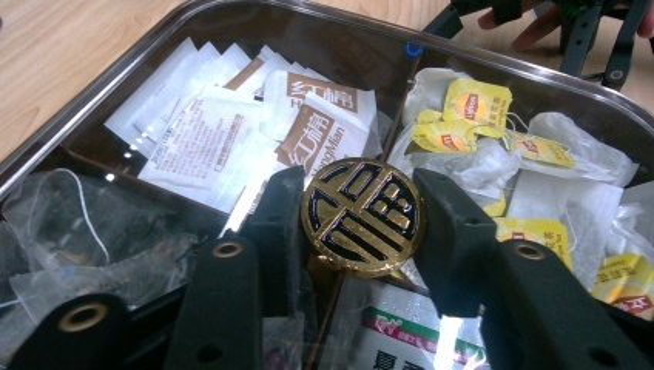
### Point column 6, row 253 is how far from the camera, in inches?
4.5 inches

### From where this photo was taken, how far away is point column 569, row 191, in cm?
14.8 centimeters

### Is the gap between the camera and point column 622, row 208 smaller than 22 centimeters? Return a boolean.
True

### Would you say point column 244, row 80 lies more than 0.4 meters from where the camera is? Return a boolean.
False

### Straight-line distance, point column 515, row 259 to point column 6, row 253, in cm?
15.6 centimeters

